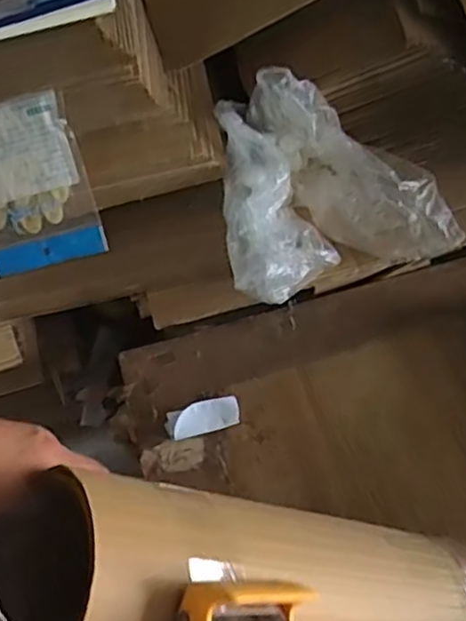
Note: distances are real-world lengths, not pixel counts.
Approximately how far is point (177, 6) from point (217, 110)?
14.1 centimetres

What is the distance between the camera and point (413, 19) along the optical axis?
76.6 cm

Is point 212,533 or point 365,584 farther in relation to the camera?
point 365,584

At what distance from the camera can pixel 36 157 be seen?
0.756 m

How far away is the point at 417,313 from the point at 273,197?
230 mm

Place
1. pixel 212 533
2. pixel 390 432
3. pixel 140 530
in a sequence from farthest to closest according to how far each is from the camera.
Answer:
pixel 390 432 > pixel 212 533 > pixel 140 530

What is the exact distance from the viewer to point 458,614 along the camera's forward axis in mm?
519

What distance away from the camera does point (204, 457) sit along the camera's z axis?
738mm

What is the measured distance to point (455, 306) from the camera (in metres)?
0.820

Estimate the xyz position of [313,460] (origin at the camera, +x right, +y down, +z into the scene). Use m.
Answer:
(0.087, 0.162, 0.725)

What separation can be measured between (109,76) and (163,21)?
0.127 meters

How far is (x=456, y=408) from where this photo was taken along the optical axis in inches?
29.22

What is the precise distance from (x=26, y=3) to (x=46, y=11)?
0.029 meters

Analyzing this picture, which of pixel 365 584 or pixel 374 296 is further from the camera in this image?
pixel 374 296

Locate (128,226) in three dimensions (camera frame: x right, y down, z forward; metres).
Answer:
(-0.126, -0.100, 0.819)

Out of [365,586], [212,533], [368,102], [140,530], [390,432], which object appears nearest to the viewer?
[140,530]

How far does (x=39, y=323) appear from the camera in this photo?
36.59 inches

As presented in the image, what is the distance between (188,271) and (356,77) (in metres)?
0.293

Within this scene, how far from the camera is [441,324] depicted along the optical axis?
80.8 centimetres

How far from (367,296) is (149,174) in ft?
0.992

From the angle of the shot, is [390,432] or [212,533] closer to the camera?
[212,533]

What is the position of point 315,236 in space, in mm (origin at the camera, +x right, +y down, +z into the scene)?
(95, -85, 803)

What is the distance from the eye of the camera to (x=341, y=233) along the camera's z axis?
834 millimetres
